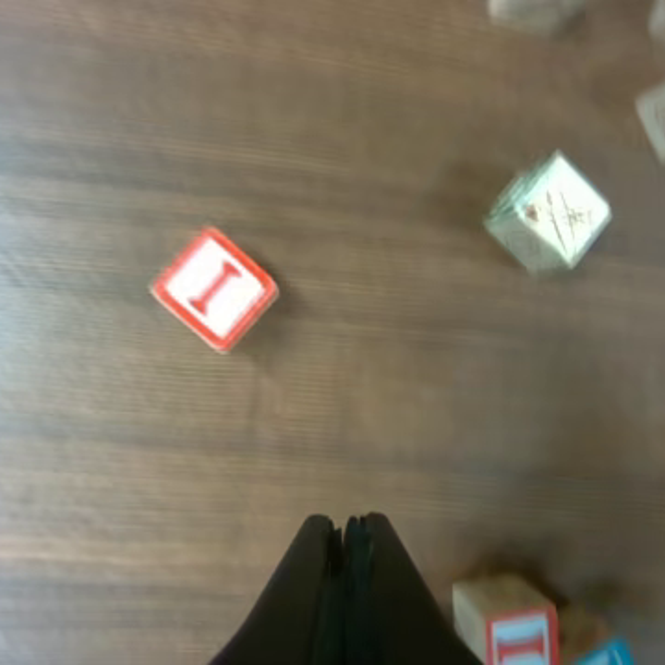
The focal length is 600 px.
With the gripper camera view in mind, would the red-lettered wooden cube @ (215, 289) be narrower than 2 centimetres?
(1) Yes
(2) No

2

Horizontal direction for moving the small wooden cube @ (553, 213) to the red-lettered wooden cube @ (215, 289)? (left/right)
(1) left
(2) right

1

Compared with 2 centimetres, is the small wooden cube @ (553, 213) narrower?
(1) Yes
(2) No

2

